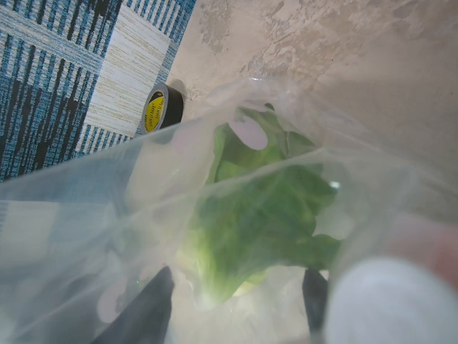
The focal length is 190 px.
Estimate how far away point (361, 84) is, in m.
0.169
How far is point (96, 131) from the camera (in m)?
0.470
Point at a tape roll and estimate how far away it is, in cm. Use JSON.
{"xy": [157, 104], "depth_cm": 39.7}
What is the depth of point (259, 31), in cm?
26.1
